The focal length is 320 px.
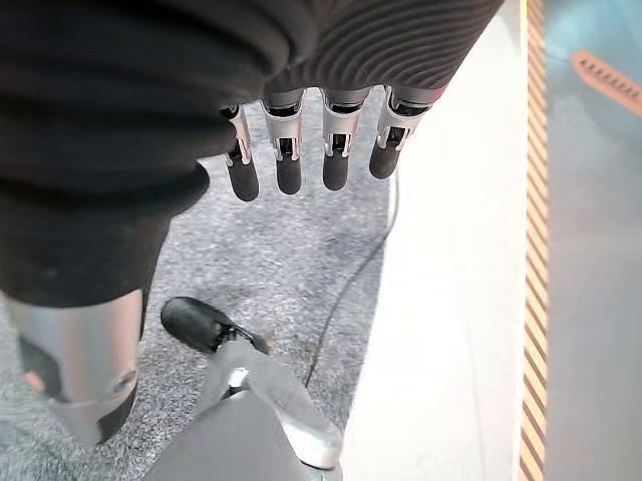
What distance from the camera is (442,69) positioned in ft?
0.299

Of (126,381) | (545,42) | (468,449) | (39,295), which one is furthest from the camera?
(545,42)

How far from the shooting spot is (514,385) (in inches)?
30.22

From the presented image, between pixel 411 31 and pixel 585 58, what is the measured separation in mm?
1736

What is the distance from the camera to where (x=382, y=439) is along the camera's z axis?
638mm

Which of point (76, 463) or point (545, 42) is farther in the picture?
point (545, 42)

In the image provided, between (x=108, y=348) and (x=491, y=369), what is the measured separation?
863mm

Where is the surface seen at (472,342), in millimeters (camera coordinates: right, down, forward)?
(393, 201, 755)

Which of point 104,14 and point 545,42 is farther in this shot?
point 545,42

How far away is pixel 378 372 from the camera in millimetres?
659

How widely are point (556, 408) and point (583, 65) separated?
127.7 cm

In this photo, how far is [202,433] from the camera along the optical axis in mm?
133

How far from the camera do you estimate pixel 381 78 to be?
9.2 centimetres

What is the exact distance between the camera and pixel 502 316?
80.4cm

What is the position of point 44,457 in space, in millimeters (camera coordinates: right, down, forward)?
(-384, 293, 459)

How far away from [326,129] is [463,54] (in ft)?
0.252

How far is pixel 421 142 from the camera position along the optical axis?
2.783 feet

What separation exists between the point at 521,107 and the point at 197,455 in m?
1.287

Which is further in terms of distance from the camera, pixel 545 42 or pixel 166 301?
pixel 545 42

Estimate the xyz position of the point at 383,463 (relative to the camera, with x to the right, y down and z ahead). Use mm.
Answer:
(151, 407, 630)

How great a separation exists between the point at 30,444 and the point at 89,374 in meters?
0.559

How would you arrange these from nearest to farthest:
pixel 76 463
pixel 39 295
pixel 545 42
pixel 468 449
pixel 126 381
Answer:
1. pixel 39 295
2. pixel 126 381
3. pixel 76 463
4. pixel 468 449
5. pixel 545 42

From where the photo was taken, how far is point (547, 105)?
1069mm
